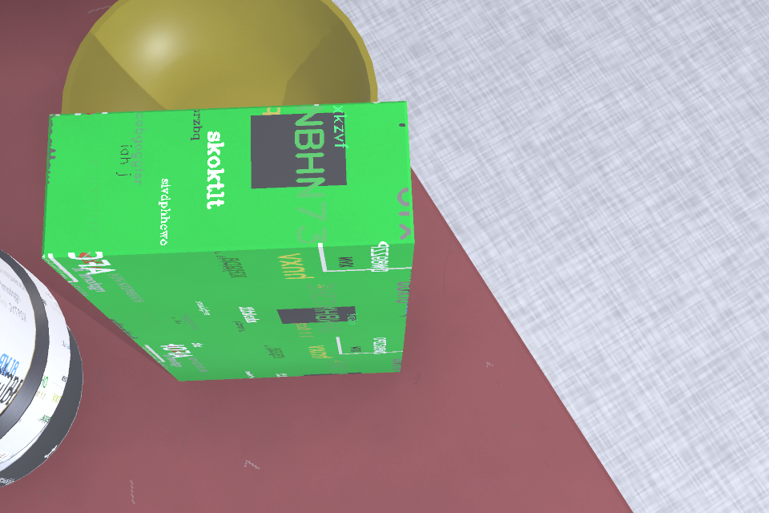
(1) How far away does the box at x=239, y=233 sit from the point where this was shot? A rough figure will do.
Solution: Approximately 0.25 metres
(2) Determine whether the spot at pixel x=665, y=238 is positioned farther from the camera than the spot at pixel x=50, y=329.
Solution: Yes
(3) Pick the nearer of the spot at pixel x=322, y=48 and the spot at pixel x=274, y=248.
Solution: The spot at pixel x=274, y=248
(4) Does the spot at pixel x=78, y=123 or the spot at pixel x=389, y=311 sit farther from the camera?
Solution: The spot at pixel x=389, y=311
(5) I need the actual distance from the spot at pixel x=322, y=48 to the box at x=239, y=233, not the on-screen one. A rough figure will do.
Solution: Approximately 0.21 metres
(6) Please determine how far apart the spot at pixel x=50, y=329 and the spot at pixel x=665, y=238 are. A rough figure will do.
Solution: Approximately 1.18 metres
